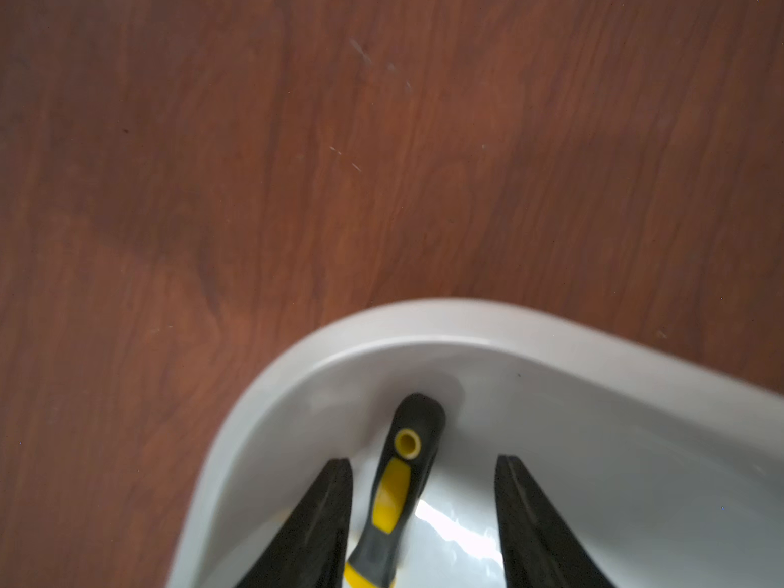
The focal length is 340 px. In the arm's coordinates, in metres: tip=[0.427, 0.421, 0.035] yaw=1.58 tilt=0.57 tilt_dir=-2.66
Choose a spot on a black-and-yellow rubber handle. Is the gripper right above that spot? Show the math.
Black-and-yellow rubber handle: at (413, 437)
Going straight down, the gripper lands at: (446, 456)
Gap right in the image ≈ -0.008 m
Gap up in the image ≈ 0.008 m
Image right, in the arm's axes = (cos(yaw), sin(yaw)) = (cos(1.58), sin(1.58)) = (-0.009, 1.000)
Image up, in the arm's axes = (-sin(yaw), cos(yaw)) = (-1.000, -0.009)
Move = gap right · image right + gap up · image up = -0.008 · (-0.009, 1.000) + 0.008 · (-1.000, -0.009) = (-0.008, -0.008) m
New position = tip + move = (0.427, 0.421) + (-0.008, -0.008) = (0.419, 0.413) m
Length of the move = √((-0.008)² + (-0.008)²) = 0.011 m
Lined up (within 0.02 m)? 0.011 < 0.02, so yes
